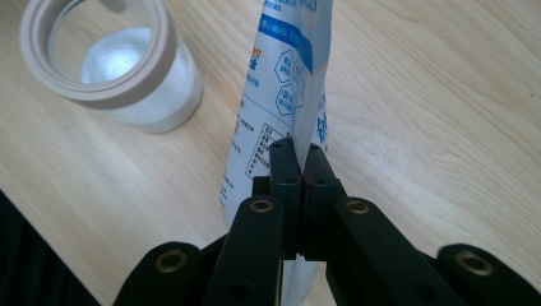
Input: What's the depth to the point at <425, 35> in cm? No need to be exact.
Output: 25 cm
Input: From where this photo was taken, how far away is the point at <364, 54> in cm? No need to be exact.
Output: 25 cm
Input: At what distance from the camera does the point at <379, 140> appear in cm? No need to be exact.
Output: 24 cm
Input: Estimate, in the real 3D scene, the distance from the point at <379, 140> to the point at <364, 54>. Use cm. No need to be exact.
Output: 8 cm
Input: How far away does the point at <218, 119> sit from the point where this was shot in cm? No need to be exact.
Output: 24 cm
